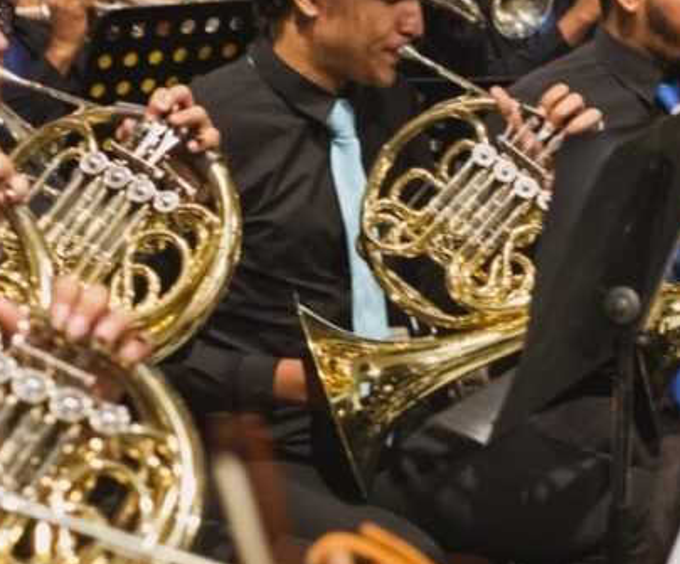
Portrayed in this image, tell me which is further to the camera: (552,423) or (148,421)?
(552,423)

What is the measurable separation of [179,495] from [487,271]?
93.2 inches

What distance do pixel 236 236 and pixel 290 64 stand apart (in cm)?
81

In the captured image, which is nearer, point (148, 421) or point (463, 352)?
point (148, 421)

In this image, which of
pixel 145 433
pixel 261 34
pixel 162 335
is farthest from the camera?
pixel 261 34

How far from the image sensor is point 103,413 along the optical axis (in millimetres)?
4404

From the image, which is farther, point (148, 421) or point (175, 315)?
point (175, 315)

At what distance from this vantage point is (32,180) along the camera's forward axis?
6397 mm

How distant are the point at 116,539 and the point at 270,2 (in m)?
3.62

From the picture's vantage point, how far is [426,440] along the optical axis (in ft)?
20.4

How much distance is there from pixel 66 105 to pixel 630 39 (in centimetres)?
107

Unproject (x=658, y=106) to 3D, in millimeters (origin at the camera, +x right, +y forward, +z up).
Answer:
(584, 7705, 321)

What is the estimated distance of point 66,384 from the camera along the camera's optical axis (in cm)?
443

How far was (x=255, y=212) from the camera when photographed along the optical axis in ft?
22.1

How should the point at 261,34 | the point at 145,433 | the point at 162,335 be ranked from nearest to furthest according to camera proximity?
the point at 145,433, the point at 162,335, the point at 261,34

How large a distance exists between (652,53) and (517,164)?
47.4 inches

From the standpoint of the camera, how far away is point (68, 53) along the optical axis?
29.8ft

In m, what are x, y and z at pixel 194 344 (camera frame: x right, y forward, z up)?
(-0.23, 6.56, -0.10)

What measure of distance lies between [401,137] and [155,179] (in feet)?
2.36

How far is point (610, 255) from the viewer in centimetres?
531

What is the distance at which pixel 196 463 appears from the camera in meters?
4.55

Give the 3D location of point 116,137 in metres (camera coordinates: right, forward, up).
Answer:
(-0.34, 6.41, 0.22)

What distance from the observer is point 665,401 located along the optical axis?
683 cm
